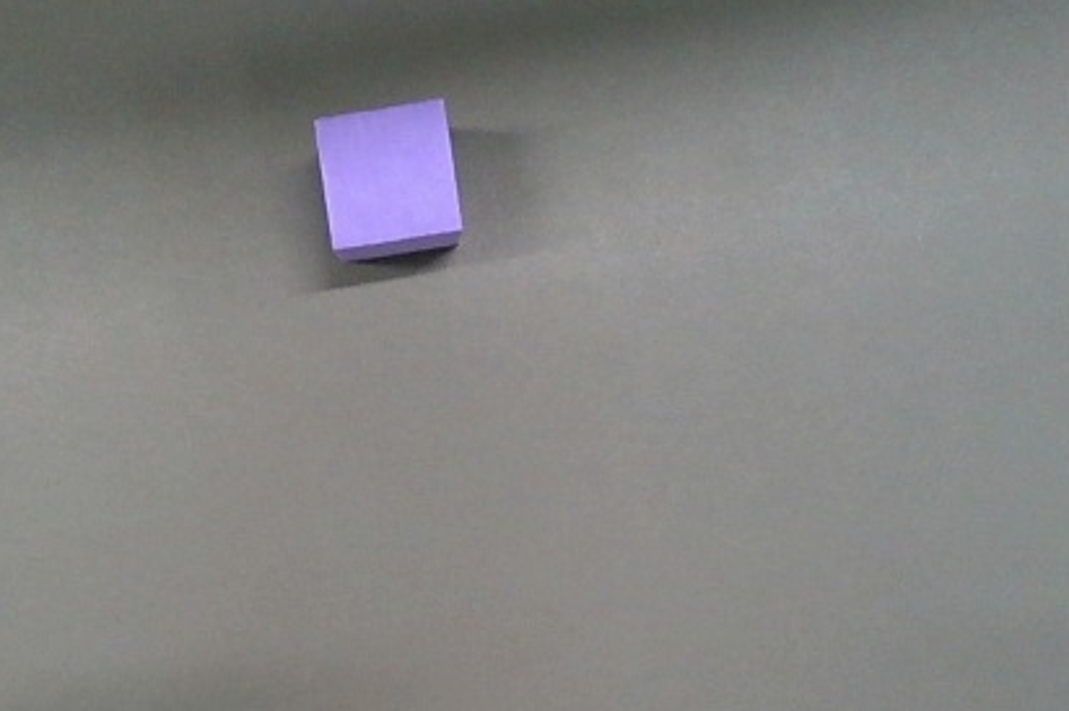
Query: Estimate the purple block's real width, not how big it looks in the image. (in centimetres) Answer in a sentence.
Result: The purple block is approximately 5.8 centimetres in width.
Query: Give the depth of the purple block relative to the camera. (in centimetres) Answer in a sentence.
Result: The estimated depth of the purple block from the camera is 46.0 centimetres.
